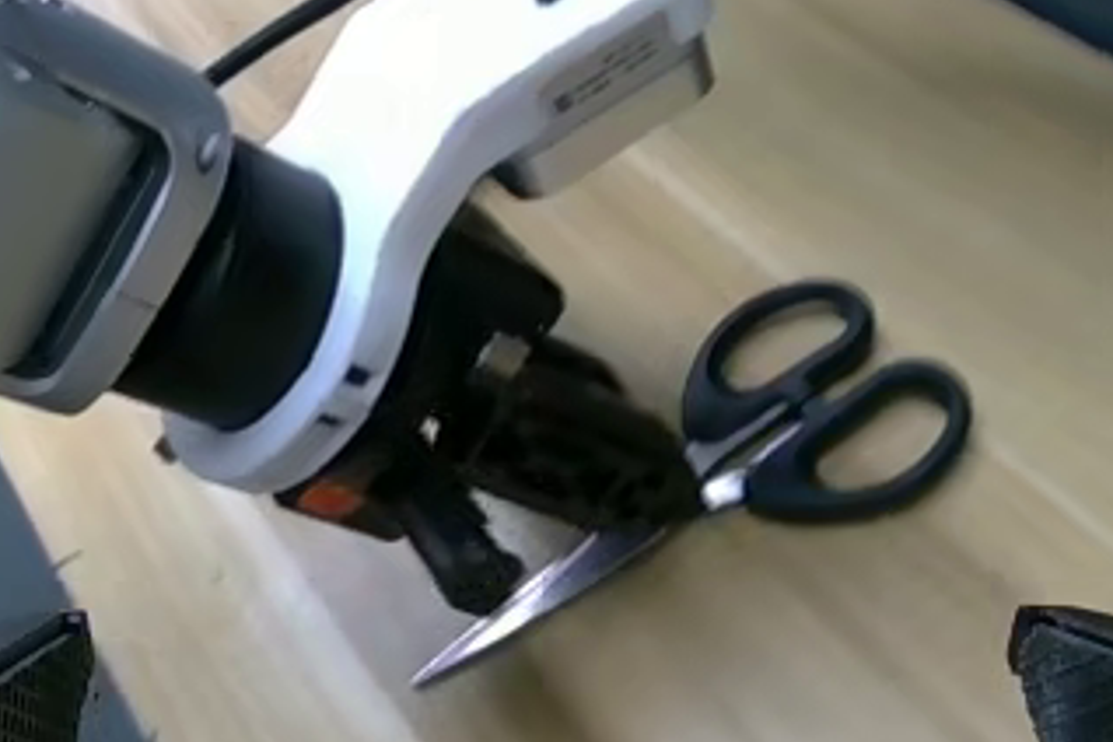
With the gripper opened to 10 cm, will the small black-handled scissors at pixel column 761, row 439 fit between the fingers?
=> yes
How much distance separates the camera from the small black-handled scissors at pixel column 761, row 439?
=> 31 cm
